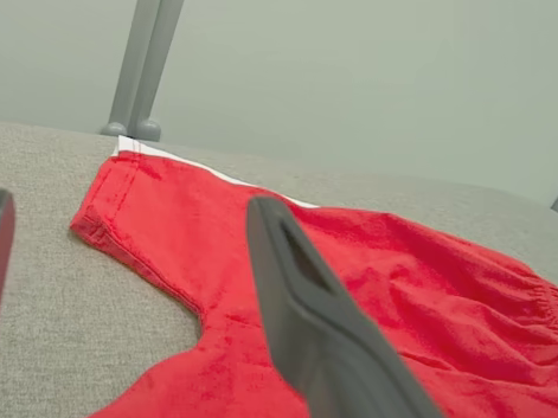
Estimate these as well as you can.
What distance separates the point at <56, 134> from the point at <212, 353> (cm)?
25.7 centimeters

depth of the point at <212, 353>
Answer in cm.
26.5 centimeters

Find the distance between the point at <487, 172> and the point at <436, 154>. Answer in cm.
13.6 centimeters

How far is the point at <56, 134> from me, looking through this camera (cm)?
43.7 centimeters

Depth estimate for the point at <409, 111>, please. Answer in cm.
101.7 centimeters

Of the point at <436, 335> and the point at <436, 154>, which sits deeper in the scene?
the point at <436, 154>

Checking: how far is the point at <205, 289> from my camera right now (cm)?
30.7 centimeters

From the camera, how far is the point at <487, 172> (cm)?
118.6 centimeters

